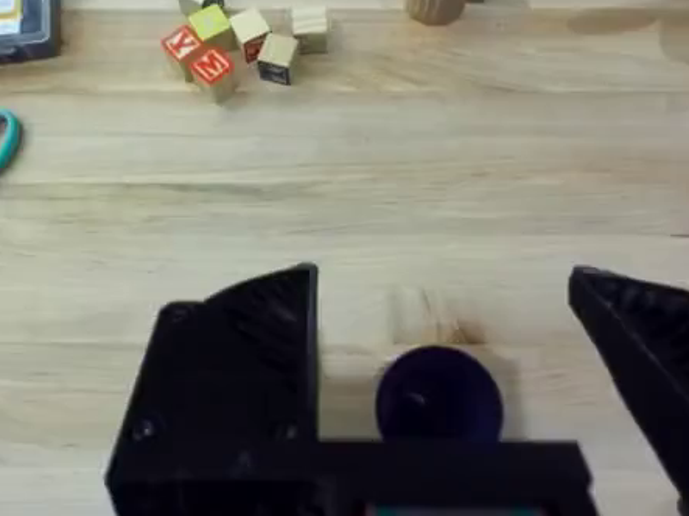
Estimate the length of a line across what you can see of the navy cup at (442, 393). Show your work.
True span ≈ 7.2 cm
Edges: (377, 391), (500, 395)
Span in pixels = √((500 - 377)² + (395 - 391)²) = 123 px
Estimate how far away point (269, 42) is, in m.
0.496
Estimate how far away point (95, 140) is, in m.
0.504
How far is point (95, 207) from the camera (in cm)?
48.4
